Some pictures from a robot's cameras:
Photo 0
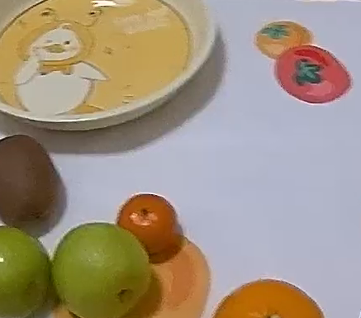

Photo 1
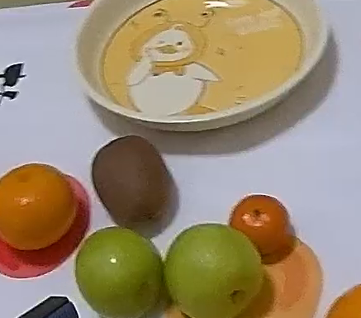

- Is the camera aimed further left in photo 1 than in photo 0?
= yes
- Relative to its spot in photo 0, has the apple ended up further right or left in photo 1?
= right
